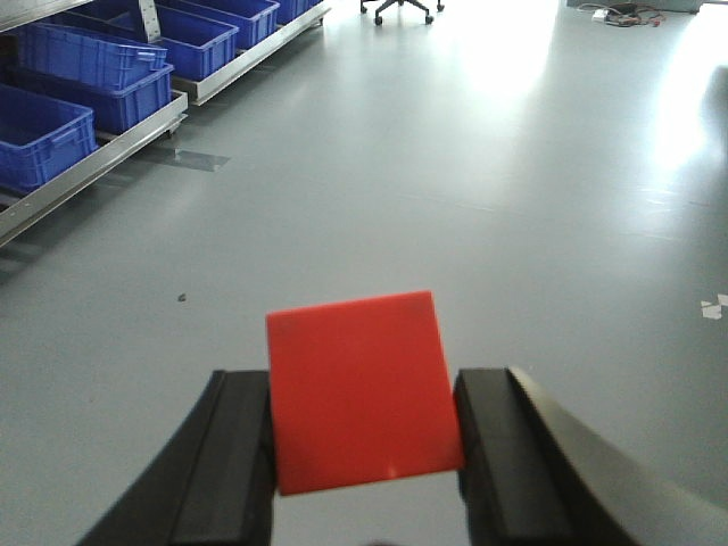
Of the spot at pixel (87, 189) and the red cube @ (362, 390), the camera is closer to the red cube @ (362, 390).
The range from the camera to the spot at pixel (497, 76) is 10.2 feet.
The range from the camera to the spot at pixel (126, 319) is 5.3 feet.
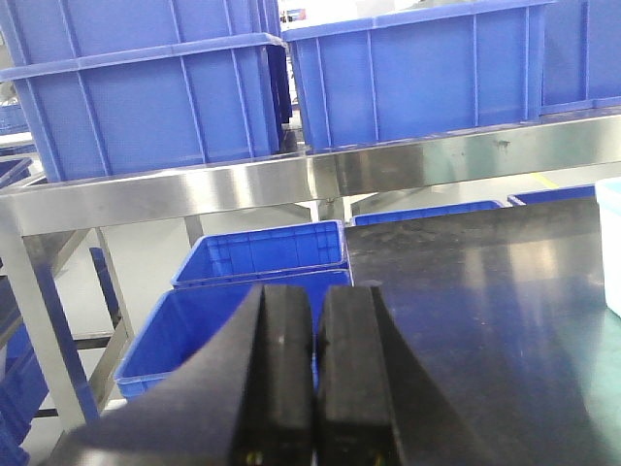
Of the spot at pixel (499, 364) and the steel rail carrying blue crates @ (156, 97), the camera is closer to the spot at pixel (499, 364).
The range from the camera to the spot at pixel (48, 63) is 2.0 feet.
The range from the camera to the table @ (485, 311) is 1.3 feet.
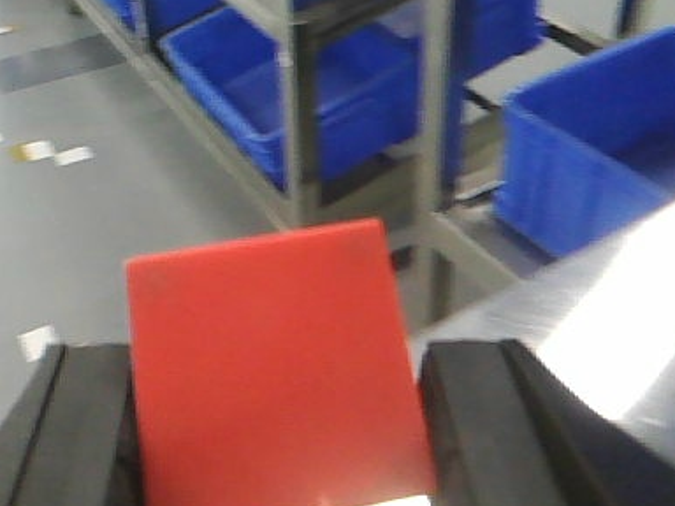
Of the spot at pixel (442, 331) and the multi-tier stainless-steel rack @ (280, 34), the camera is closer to the spot at pixel (442, 331).
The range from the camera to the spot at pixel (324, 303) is 0.4 feet.
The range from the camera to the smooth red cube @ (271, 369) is 0.4 feet.
